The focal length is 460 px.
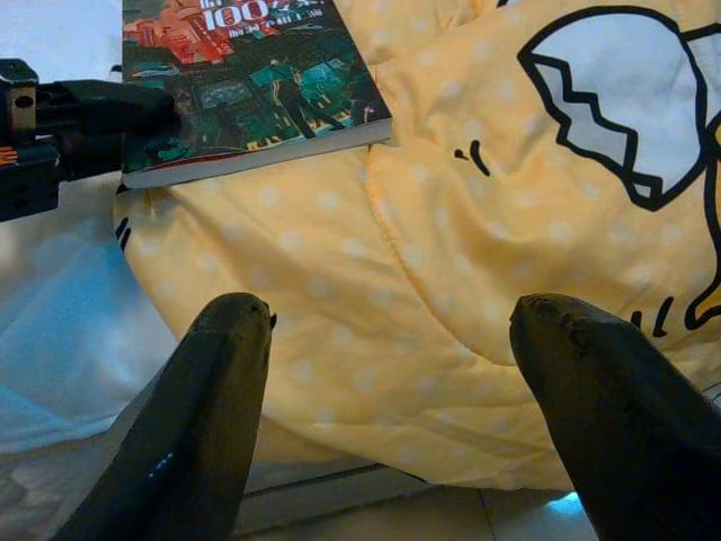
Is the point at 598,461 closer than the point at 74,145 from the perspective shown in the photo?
Yes

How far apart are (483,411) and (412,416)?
0.040m

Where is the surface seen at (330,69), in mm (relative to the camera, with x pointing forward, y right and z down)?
(267, -18, -115)

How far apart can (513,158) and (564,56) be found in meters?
0.071

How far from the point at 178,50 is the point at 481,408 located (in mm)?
283

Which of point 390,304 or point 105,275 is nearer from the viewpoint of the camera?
point 390,304

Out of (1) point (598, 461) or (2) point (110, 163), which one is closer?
(1) point (598, 461)

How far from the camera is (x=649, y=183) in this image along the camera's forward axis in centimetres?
24.2

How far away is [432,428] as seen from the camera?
24.7cm

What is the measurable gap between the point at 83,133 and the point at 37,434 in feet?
0.578

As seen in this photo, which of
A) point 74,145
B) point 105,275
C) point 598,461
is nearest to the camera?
point 598,461

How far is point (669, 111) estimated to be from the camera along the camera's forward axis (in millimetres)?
255

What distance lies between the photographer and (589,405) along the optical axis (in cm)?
7.4

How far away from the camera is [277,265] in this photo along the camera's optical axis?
0.760ft

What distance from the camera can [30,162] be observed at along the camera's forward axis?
18.5cm

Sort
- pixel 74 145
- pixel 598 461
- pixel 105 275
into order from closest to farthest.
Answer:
pixel 598 461 < pixel 74 145 < pixel 105 275

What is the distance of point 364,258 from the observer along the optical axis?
22.6 centimetres

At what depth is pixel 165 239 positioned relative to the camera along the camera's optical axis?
0.789ft

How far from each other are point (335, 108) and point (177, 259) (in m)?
0.117

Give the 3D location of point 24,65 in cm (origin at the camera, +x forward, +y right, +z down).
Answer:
(18.5, -13.6, -8.2)

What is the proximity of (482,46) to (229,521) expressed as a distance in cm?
27.4

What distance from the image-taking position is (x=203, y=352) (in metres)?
0.073

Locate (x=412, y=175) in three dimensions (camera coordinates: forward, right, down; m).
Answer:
(0.241, 0.027, -0.048)
